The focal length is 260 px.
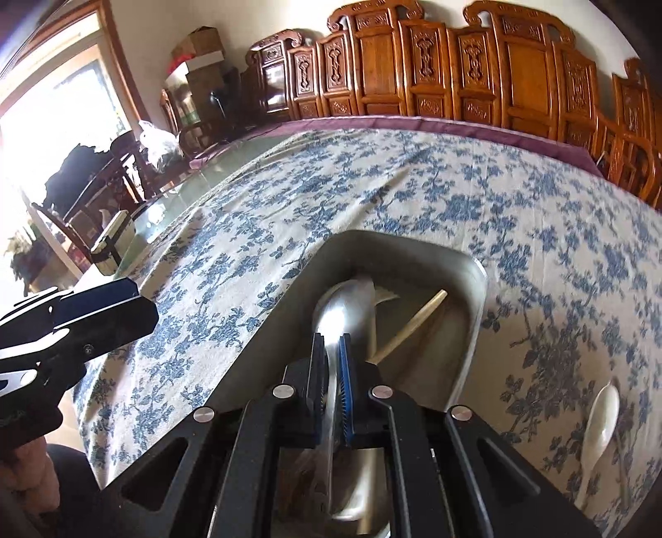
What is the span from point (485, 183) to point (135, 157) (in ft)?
4.705

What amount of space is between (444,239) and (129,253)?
23.09 inches

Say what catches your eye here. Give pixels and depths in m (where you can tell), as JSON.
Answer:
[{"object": "metal tray", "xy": [476, 289], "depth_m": 0.151}, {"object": "metal spoon", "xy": [348, 302]}, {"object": "wooden chopstick", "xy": [414, 325], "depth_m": 0.162}, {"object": "white ceramic spoon", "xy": [602, 418]}, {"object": "small strapped box", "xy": [112, 239], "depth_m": 0.390}]

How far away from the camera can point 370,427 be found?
0.067 meters

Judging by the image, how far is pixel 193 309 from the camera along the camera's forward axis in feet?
0.847

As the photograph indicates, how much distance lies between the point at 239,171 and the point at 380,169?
1.088 ft

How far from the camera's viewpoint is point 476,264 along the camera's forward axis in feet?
0.477

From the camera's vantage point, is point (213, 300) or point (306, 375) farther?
point (213, 300)

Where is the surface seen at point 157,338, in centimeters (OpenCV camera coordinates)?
(-20.1, 6.9, 24.2)

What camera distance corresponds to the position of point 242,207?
393 mm

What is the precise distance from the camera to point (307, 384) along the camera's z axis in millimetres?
83

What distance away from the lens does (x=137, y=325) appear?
0.089m

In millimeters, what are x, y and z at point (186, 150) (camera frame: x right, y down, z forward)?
(-917, -829, 1292)

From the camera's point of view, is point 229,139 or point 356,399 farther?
point 229,139

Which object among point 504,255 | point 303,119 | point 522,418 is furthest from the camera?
point 303,119

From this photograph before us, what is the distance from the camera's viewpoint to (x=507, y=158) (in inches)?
13.28

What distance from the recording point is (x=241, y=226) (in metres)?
0.350

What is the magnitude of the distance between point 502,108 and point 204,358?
4.037 ft
